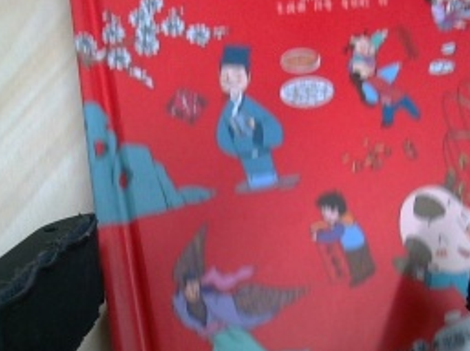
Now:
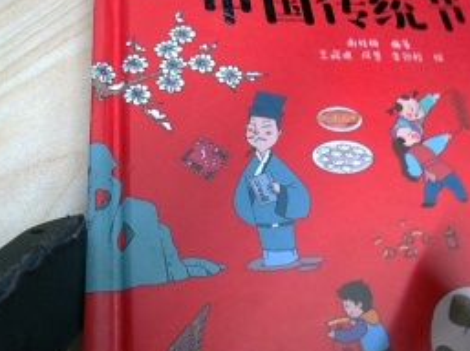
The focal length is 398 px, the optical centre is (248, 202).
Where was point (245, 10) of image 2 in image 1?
out of view
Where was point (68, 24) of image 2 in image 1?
out of view
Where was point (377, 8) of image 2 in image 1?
out of view
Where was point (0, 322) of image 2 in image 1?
on the gripper
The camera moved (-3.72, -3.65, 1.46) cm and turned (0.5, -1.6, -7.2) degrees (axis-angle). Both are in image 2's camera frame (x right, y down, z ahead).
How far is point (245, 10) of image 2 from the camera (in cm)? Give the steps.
Match in image 1: out of view, so can't triangulate
Depth ~ 11.9 cm
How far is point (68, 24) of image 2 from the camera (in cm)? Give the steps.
Match in image 1: out of view, so can't triangulate
Depth ~ 12.5 cm
